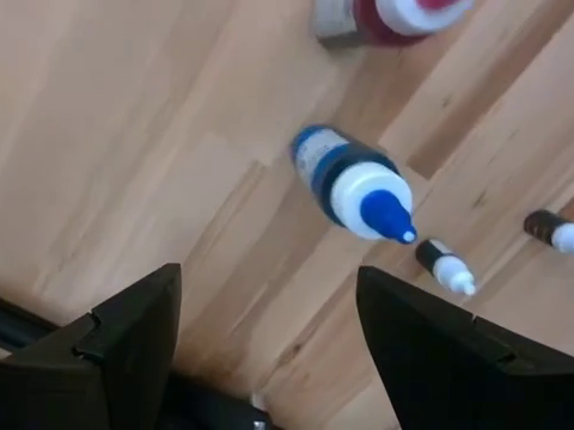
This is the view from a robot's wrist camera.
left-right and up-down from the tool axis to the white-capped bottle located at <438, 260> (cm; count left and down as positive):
[-10.9, 4.9]
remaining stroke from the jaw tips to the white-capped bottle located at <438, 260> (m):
0.116
